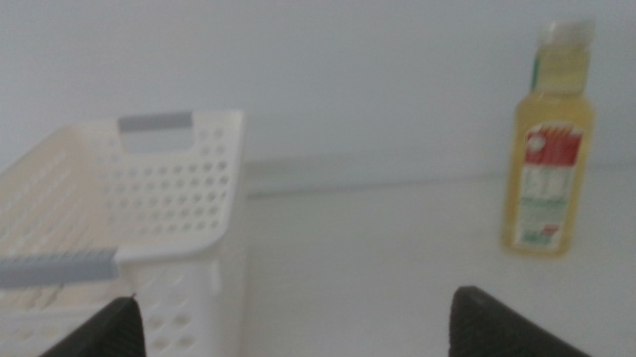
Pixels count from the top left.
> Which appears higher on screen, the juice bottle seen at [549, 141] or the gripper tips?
The juice bottle seen at [549, 141]
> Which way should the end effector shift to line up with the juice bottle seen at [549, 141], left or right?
Right
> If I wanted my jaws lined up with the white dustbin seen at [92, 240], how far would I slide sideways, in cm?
19.6 centimetres left
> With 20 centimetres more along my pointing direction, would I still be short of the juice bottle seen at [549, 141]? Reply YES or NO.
YES
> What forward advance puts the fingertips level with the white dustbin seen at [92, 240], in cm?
36.7 centimetres
